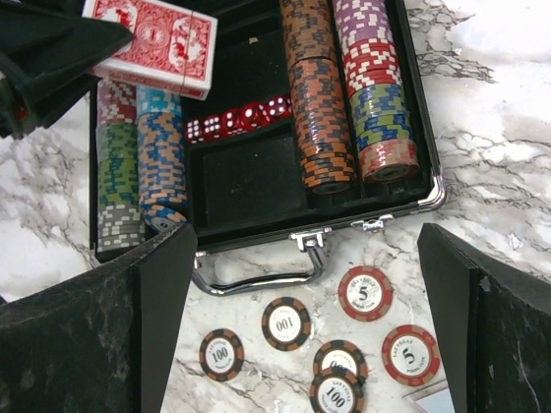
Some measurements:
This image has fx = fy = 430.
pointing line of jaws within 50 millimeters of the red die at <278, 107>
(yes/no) No
